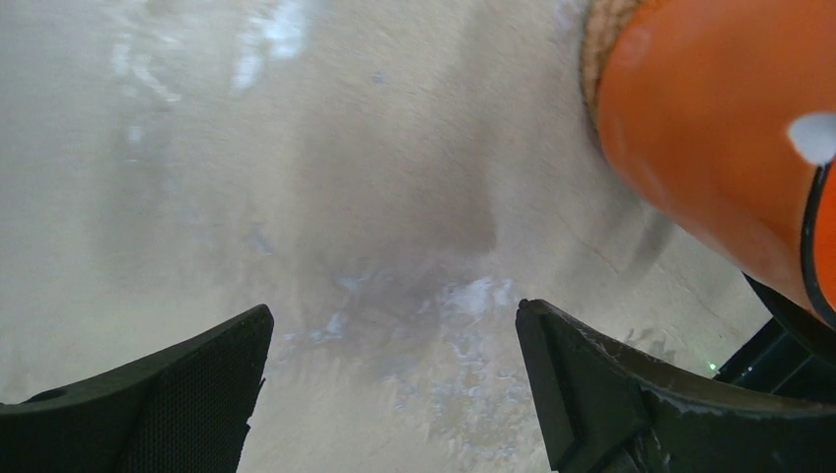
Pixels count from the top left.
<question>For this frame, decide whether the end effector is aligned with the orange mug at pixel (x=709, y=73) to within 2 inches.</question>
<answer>No.</answer>
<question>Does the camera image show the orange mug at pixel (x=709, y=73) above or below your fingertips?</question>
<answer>Above.</answer>
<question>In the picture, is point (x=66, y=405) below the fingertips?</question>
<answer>Yes.</answer>
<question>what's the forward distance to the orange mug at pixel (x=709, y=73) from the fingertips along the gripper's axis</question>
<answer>1.5 centimetres.</answer>
